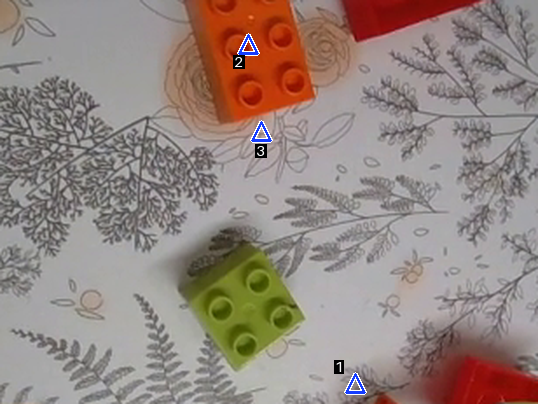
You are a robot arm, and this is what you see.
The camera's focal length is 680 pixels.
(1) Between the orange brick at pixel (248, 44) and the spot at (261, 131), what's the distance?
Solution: approximately 0.039 metres
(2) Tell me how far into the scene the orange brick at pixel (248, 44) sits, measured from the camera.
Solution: approximately 0.229 metres
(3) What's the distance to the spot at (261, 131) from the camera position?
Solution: approximately 0.256 metres
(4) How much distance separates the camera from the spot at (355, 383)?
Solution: approximately 0.278 metres
